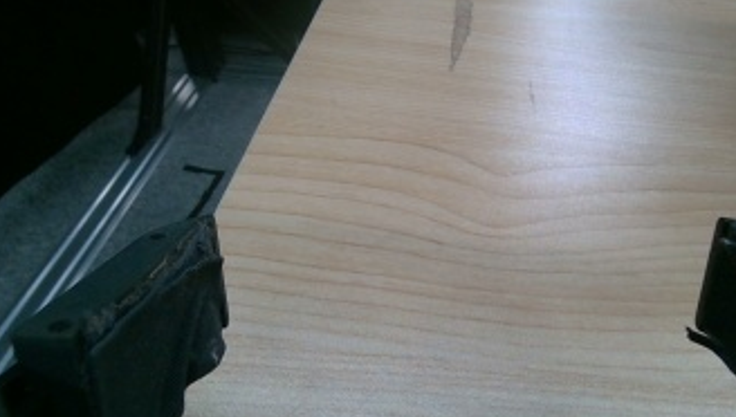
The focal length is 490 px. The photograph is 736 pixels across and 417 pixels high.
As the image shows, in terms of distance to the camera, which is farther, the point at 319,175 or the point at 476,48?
the point at 476,48

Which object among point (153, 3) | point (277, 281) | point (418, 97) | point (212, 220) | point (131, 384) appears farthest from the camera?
point (153, 3)

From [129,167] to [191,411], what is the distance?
1.275 metres

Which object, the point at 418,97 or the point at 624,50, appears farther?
the point at 624,50

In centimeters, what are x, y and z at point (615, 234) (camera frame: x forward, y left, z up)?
(14.9, -7.9, -0.8)

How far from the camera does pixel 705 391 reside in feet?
0.369

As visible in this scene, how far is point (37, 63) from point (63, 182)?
27.2 centimetres

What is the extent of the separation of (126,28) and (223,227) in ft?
4.157

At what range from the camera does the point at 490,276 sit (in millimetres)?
138

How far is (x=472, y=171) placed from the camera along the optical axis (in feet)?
0.557

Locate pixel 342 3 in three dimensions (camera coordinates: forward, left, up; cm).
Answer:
(26.0, 1.3, 10.7)

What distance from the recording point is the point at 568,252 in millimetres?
144

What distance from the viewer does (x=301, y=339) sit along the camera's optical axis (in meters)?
0.126

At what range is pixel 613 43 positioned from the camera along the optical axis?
0.234 metres

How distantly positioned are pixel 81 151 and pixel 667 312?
4.591 feet

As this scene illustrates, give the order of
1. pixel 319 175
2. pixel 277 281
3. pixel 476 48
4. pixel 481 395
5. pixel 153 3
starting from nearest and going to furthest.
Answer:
pixel 481 395
pixel 277 281
pixel 319 175
pixel 476 48
pixel 153 3

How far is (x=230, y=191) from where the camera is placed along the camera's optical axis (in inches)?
6.42

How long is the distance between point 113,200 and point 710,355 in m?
1.249

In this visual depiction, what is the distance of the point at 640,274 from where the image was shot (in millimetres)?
138

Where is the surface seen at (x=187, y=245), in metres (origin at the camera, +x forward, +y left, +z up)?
(0.081, 0.029, -0.006)

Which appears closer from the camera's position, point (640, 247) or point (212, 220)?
point (212, 220)

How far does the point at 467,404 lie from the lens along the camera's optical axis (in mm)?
113

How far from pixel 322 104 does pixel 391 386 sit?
11.9 cm
